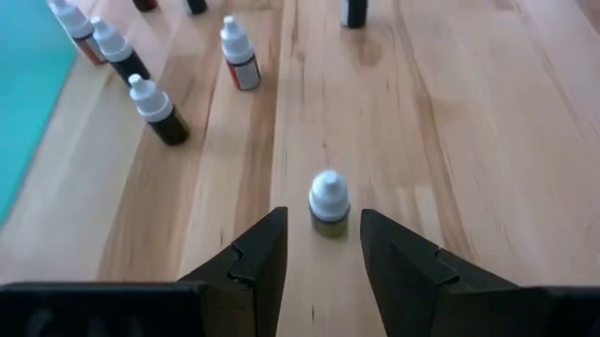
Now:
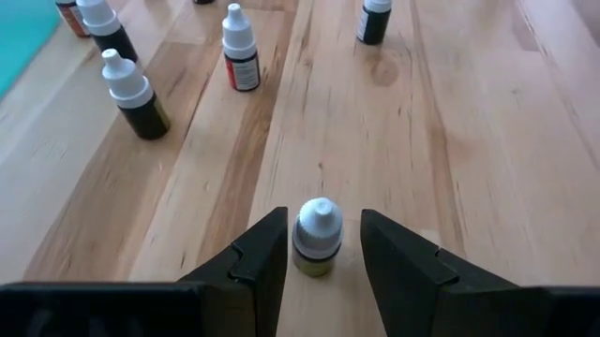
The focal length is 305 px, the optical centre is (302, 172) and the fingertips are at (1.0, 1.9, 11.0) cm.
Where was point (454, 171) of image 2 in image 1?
[441, 133]
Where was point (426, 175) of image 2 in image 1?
[416, 140]
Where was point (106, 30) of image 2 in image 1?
[121, 56]
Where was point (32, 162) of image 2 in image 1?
[82, 176]
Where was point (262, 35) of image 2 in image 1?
[256, 35]
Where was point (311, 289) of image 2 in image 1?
[328, 249]
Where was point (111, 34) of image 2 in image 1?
[126, 58]
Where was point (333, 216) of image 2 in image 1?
[340, 183]
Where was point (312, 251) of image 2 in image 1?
[326, 214]
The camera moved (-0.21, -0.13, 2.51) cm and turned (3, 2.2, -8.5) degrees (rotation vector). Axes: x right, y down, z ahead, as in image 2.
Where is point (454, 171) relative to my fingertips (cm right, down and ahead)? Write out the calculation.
Same point in image 1: (441, 133)
Lens distortion: small
Without the rotation = (441, 133) rotated by (-3, -2.2, 8.5) degrees = (430, 169)
Parallax in x = 430 − 454 = -24 px
Pixels from centre = 430 − 302 = 128 px
Depth = (focal length × move right − pixels from centre × move ahead) / parallax = (305 × (-0.21) − 128 × 2.51) / (-24) = (-64.05 − 321.28) / (-24) = -385.33 / (-24) = 16.1 cm
Right of the camera = (x − centre x) × depth / focal length = (454 − 302) × 16.1 / 305 = 8.0 cm
Down from the camera = (y − centre y) × depth / focal length = (171 − 172) × 16.1 / 305 = -0.1 cm
From the fingertips = (right, down, depth) − fingertips = (8.0, -0.1, 16.1) − (1.0, 1.9, 11.0) = (7.0, -2.0, 5.1) cm
Between the fingers? no
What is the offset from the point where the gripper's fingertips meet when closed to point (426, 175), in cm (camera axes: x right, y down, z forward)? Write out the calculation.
Same point in image 1: (416, 140)
Lens distortion: small
Without the rotation = (416, 140) rotated by (-3, -2.2, 8.5) degrees = (405, 172)
Parallax in x = 405 − 426 = -21 px
Pixels from centre = 405 − 302 = 103 px
Depth = (focal length × move right − pixels from centre × move ahead) / parallax = (305 × (-0.21) − 103 × 2.51) / (-21) = (-64.05 − 258.53) / (-21) = -322.58 / (-21) = 15.4 cm
Right of the camera = (x − centre x) × depth / focal length = (426 − 302) × 15.4 / 305 = 6.3 cm
Down from the camera = (y − centre y) × depth / focal length = (175 − 172) × 15.4 / 305 = 0.2 cm
From the fingertips = (right, down, depth) − fingertips = (6.3, 0.2, 15.4) − (1.0, 1.9, 11.0) = (5.3, -1.7, 4.4) cm
Between the fingers? no
